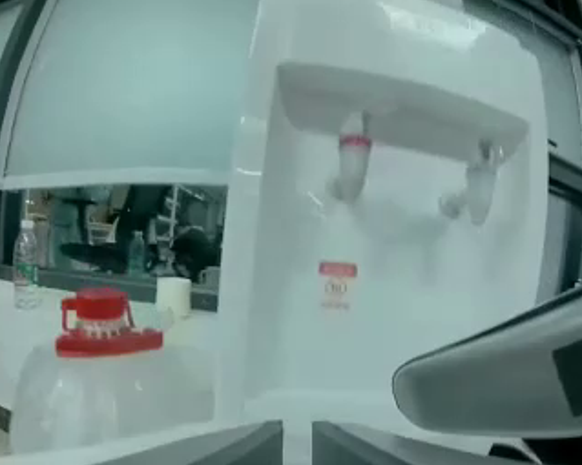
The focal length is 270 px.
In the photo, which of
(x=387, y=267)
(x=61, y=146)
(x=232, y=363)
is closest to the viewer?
(x=232, y=363)

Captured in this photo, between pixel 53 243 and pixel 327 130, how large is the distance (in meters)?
1.230

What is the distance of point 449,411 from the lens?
0.069 m

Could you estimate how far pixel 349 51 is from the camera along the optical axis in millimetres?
220

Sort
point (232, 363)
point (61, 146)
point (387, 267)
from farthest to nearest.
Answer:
1. point (61, 146)
2. point (387, 267)
3. point (232, 363)

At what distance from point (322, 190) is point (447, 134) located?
128mm

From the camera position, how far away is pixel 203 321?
64.8 centimetres

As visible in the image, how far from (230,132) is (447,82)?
0.773 metres

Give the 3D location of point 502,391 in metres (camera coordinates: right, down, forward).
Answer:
(0.058, 0.040, 0.055)

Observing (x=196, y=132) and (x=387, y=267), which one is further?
(x=196, y=132)

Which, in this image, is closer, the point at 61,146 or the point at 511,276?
the point at 511,276

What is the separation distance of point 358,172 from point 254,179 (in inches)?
3.15

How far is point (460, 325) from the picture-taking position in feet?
0.773

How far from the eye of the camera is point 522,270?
0.216 metres

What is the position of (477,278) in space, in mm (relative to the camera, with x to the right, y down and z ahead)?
(182, 38, 235)

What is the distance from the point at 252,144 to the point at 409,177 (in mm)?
144

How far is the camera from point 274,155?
235 millimetres

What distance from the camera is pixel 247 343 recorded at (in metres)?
0.208

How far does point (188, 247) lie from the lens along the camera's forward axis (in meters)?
0.923

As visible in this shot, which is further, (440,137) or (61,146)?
(61,146)

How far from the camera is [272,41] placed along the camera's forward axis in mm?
226

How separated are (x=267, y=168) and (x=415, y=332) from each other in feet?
0.661

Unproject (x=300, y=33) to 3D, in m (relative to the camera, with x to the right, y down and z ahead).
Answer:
(0.007, -0.175, 0.224)
